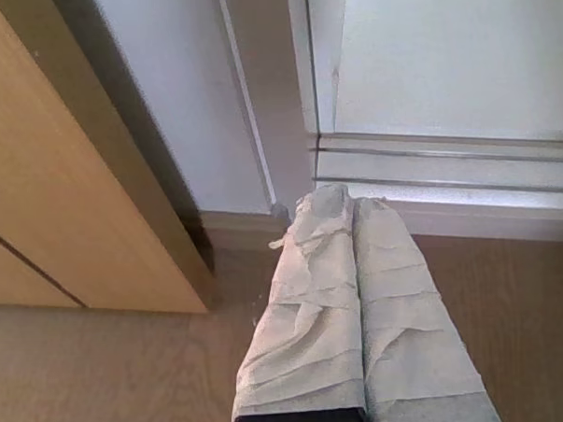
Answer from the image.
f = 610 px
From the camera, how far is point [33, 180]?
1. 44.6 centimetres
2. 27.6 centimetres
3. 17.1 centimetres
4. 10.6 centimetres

1

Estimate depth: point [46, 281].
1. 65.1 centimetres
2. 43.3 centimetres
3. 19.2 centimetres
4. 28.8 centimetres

1

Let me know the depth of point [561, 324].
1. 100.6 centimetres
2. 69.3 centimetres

2

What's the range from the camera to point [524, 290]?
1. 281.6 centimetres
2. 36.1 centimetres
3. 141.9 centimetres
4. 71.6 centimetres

4

